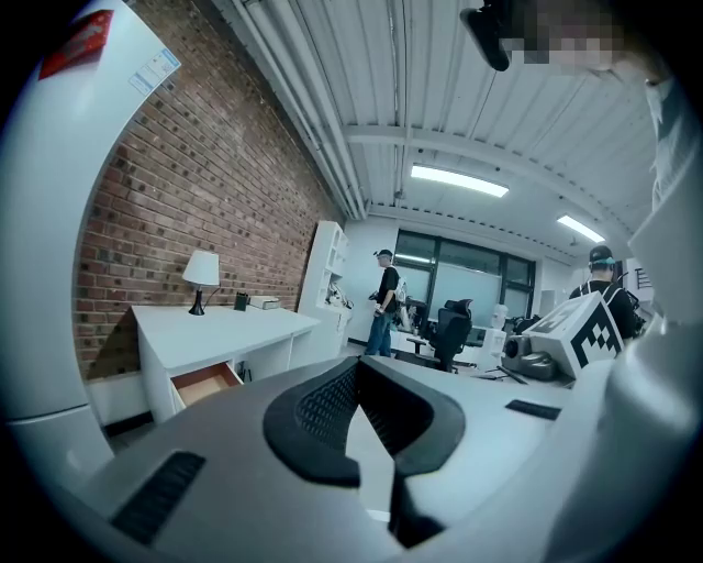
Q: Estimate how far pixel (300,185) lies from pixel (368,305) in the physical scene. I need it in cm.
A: 231.7 centimeters
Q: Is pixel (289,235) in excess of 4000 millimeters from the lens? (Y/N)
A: N
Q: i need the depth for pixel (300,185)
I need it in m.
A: 1.699 meters
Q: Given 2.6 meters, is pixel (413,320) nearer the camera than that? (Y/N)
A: N
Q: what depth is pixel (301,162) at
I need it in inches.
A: 62.5 inches
